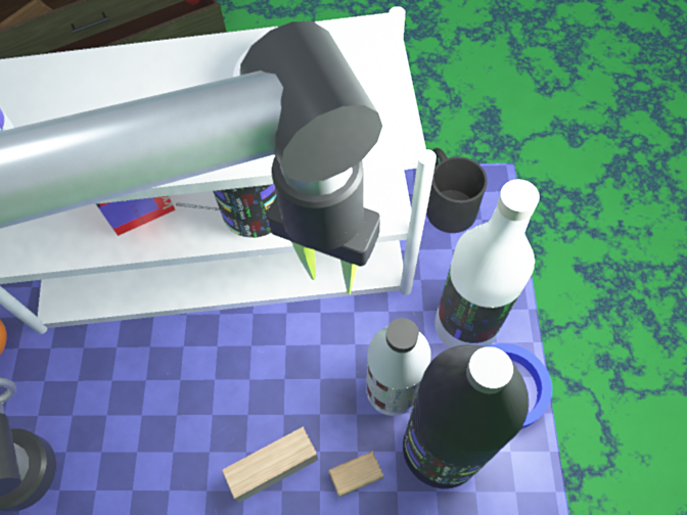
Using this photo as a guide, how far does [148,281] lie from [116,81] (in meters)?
0.292

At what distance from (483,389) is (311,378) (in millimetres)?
348

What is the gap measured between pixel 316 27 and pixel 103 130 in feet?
0.473

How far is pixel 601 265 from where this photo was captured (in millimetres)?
1795

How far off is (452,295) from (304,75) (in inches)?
14.87

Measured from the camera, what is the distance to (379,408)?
2.488 ft

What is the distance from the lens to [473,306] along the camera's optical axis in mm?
675

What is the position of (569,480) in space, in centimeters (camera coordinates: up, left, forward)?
(-51.6, -52.2, 155.2)

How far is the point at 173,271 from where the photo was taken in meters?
0.843

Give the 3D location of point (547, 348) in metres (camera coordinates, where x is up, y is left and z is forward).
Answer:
(-0.231, -0.514, 1.694)

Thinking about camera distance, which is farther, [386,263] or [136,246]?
[386,263]

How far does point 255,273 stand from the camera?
33.06 inches

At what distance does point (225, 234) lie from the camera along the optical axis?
70.9 centimetres

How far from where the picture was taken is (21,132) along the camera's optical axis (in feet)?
1.118

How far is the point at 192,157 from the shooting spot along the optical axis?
1.205ft

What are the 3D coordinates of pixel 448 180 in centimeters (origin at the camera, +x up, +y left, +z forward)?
(10.2, -13.8, 87.9)

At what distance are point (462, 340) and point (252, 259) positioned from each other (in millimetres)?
285

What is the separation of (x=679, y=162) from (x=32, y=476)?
1857mm

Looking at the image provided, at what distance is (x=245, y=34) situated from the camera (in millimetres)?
653
